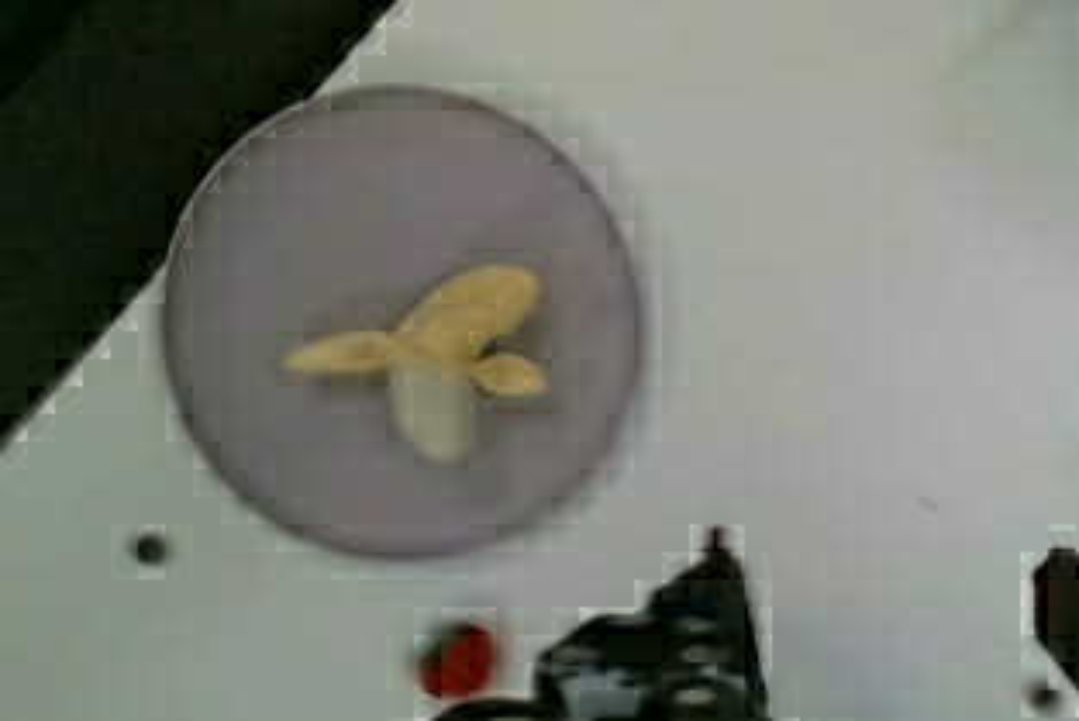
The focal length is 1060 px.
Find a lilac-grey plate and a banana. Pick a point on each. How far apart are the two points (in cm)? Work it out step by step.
Lilac-grey plate: pixel (287, 222), depth ≈ 53.1 cm
Banana: pixel (436, 353), depth ≈ 52.6 cm
Gap in the image plane ≈ 9.9 cm
Depth gap = 53.1 - 52.6 = 0.5 cm
Distance = √(gap in the image plane² + depth gap²) = √(9.9² + 0.5²) = 9.9 cm
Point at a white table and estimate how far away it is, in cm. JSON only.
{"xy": [911, 312], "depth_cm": 55.5}
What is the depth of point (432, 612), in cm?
54.8
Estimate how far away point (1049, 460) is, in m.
0.55
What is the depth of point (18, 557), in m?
0.55
